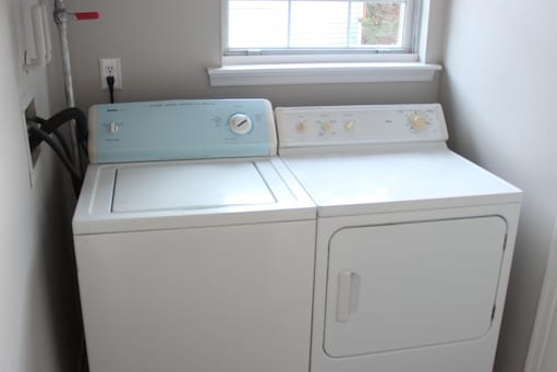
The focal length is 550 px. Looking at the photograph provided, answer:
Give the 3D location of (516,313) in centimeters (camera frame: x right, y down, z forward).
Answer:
(82, 44, 191)

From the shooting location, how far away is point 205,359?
5.26 ft

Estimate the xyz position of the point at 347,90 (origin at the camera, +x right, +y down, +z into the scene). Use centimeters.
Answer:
(28, -40, 225)

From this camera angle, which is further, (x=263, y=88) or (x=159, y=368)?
(x=263, y=88)

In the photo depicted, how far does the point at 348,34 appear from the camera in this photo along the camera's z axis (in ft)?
7.57

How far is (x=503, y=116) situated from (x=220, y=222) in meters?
1.11

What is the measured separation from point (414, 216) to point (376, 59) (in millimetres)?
955

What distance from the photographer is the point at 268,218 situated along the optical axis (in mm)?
1491

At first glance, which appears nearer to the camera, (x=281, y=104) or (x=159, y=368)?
(x=159, y=368)

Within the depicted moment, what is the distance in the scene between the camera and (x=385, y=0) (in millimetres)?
2282

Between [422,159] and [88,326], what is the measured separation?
1.24 meters

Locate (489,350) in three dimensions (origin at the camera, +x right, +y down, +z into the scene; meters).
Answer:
(0.70, 0.55, 1.84)

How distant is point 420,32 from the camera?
2.31 meters

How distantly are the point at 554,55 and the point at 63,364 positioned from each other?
1.84 meters

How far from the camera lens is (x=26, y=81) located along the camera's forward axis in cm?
152

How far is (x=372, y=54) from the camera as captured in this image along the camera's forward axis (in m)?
2.32

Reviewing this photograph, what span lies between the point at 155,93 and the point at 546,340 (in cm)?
161

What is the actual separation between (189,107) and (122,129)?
0.25 meters

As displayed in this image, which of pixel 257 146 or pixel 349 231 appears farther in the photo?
pixel 257 146

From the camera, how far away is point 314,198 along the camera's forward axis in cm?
159

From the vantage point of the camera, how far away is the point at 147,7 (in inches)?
77.9
